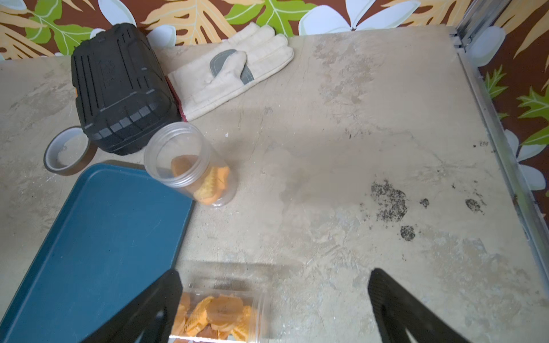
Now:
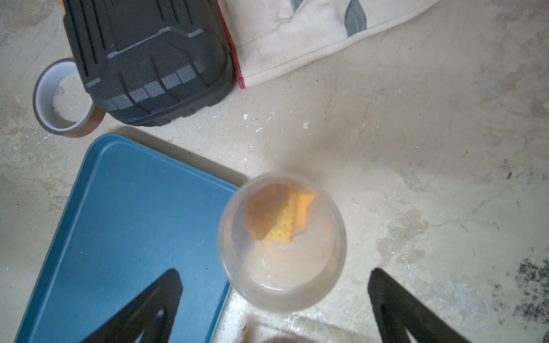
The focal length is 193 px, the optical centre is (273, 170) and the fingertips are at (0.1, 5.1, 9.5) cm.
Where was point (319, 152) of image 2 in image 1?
[236, 148]
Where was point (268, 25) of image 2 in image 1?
[199, 87]
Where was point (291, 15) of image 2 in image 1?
[211, 80]
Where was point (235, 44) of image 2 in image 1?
[180, 99]
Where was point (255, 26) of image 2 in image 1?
[192, 89]
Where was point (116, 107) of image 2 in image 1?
[101, 137]
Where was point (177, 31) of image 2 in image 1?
[140, 92]
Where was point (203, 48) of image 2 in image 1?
[154, 97]
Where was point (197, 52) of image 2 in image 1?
[150, 100]
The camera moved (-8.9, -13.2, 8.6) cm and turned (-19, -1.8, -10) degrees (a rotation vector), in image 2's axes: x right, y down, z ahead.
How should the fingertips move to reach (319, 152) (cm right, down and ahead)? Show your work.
Match in image 1: (236, 148)
Lens distortion: small
Without the rotation = (236, 148) rotated by (19, 1.8, 10) degrees = (249, 72)
Disparity in y = 72 - 152 = -80 px
Pixels from centre = 72 - 170 = -98 px
Depth = (focal length · move down - pixels from centre · move ahead) / disparity = (193 · (-13.2) - (-98) · 8.6) / (-80) = (-2547.6 - (-842.8)) / (-80) = -1704.8 / (-80) = 21.3 cm
Right of the camera = (x - centre x) · depth / focal length = (319 - 273) · 21.3 / 193 = 5.1 cm
Down from the camera = (y - centre y) · depth / focal length = (152 - 170) · 21.3 / 193 = -2.0 cm
Offset = (right, down, depth) - fingertips = (5.1, -2.0, 21.3) - (0.1, 5.1, 9.5) = (5.0, -7.1, 11.8) cm
Is that point where the fingertips would close? no
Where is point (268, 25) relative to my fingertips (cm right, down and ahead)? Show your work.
Match in image 1: (199, 87)
Lens distortion: small
Without the rotation = (199, 87) rotated by (19, 1.8, 10) degrees = (214, -19)
Disparity in x = 214 - 268 = -54 px
Pixels from centre = 214 - 273 = -59 px
Depth = (focal length · move right - pixels from centre · move ahead) / disparity = (193 · (-8.9) - (-59) · 8.6) / (-54) = (-1717.7 - (-507.4)) / (-54) = -1210.3 / (-54) = 22.4 cm
Right of the camera ≈ -0.5 cm
Down from the camera ≈ -15.8 cm
Offset = (right, down, depth) - fingertips = (-0.5, -15.8, 22.4) - (0.1, 5.1, 9.5) = (-0.6, -20.9, 12.9) cm
Is that point where the fingertips would close? no
